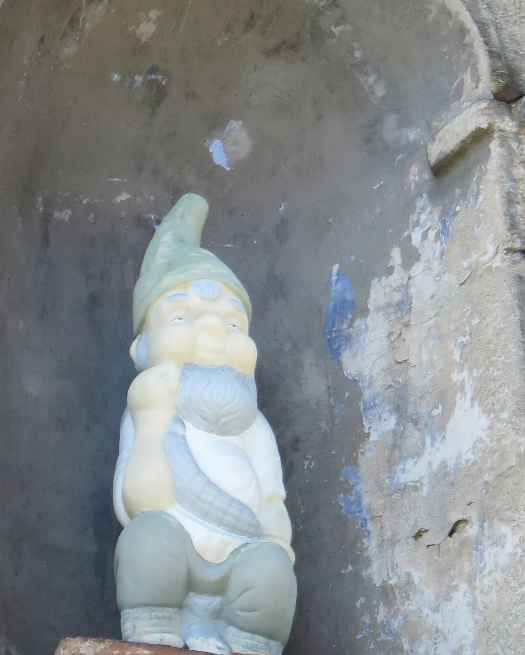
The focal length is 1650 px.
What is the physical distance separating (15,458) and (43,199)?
0.78 meters

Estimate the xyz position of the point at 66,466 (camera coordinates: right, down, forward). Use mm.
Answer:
(-474, 337, 3975)

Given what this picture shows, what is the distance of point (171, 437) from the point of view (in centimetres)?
345

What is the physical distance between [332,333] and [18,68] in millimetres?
1055

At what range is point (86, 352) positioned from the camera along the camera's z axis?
4.17 m

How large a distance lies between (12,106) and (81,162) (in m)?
0.27

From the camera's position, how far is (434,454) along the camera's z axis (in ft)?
11.9

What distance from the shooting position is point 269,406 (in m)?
4.09

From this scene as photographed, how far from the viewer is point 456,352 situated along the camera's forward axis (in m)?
3.66

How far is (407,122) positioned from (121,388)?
0.97m

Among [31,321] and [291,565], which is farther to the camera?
[31,321]

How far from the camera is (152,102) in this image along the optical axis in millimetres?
4475

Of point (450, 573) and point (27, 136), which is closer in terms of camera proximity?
point (450, 573)

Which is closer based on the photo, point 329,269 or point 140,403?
point 140,403

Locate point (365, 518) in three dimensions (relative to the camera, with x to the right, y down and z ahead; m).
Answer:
(0.23, 0.44, 3.78)

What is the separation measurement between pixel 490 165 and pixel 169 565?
120cm

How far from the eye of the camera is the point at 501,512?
3345 millimetres

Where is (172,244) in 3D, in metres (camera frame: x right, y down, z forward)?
(-0.21, -0.19, 3.86)

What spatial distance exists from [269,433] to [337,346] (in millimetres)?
539

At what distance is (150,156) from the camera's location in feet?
14.6

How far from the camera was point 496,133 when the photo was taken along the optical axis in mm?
3746
